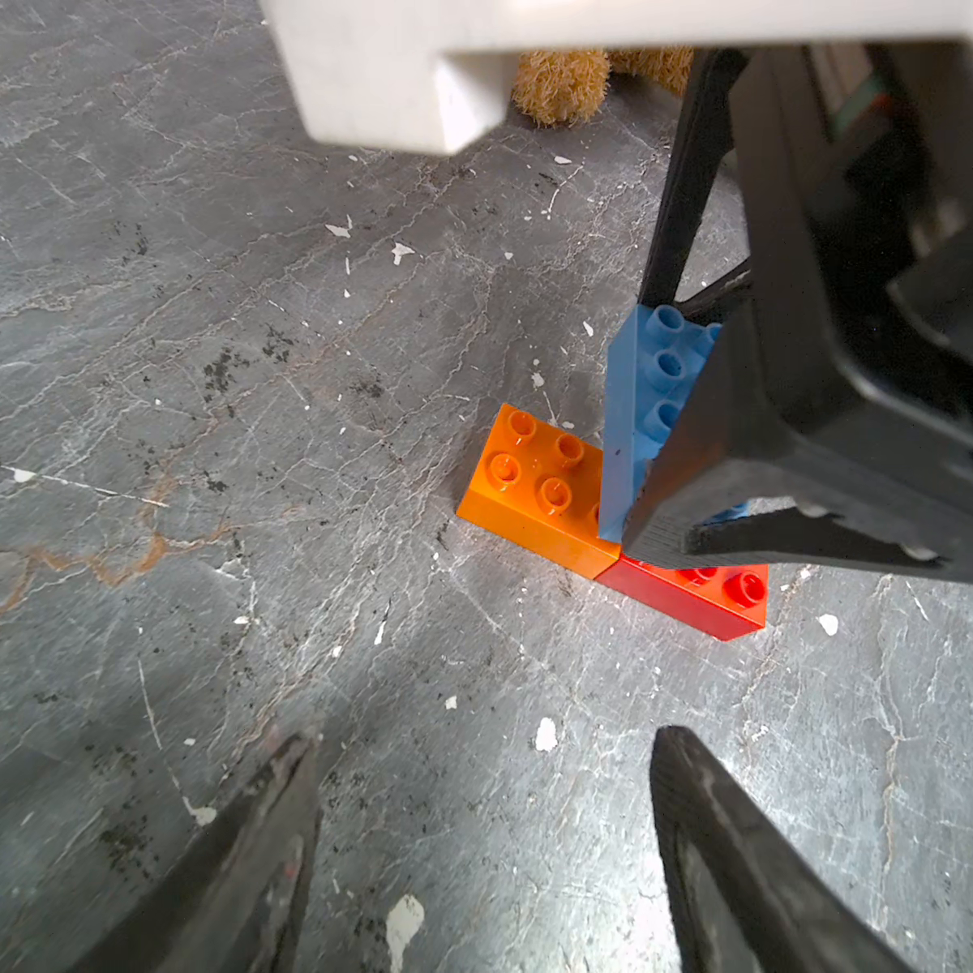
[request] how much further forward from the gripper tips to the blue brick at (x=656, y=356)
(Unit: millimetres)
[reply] 83 mm.
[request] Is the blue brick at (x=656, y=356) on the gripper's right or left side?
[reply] Right!
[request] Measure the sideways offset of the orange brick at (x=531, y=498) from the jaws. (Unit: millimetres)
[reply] Roughly 12 mm right.
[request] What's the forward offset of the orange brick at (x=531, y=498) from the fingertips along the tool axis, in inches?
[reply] Looks like 3.0 in.
